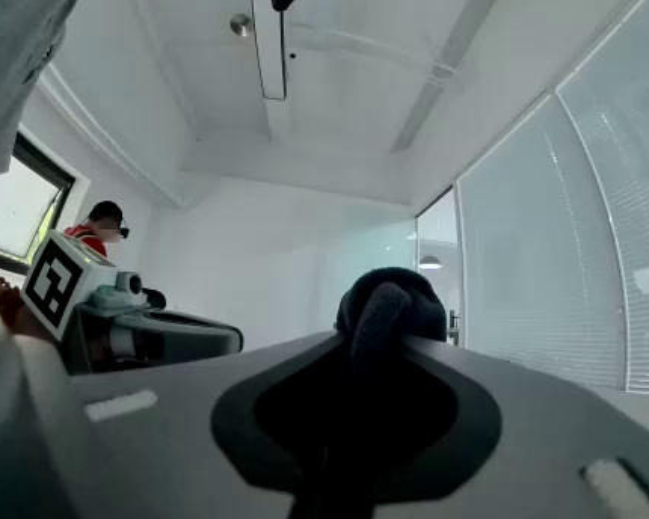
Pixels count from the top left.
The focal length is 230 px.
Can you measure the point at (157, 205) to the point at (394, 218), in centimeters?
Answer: 281.7 centimeters
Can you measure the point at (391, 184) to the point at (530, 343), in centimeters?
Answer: 227.0 centimeters
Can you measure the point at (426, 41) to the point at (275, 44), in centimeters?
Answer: 124.8 centimeters
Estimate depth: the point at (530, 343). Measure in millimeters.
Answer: 858 millimeters
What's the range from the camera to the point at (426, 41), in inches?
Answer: 48.7 inches
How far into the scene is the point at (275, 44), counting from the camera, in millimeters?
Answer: 1085 millimeters
